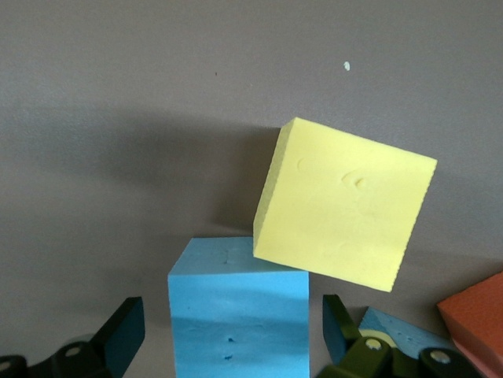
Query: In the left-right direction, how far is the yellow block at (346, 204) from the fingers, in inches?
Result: About 1.9 in right, I think.
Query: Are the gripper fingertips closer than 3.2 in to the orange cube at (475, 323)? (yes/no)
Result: no
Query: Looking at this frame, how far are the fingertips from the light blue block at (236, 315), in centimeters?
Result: Estimated at 3.3 cm.
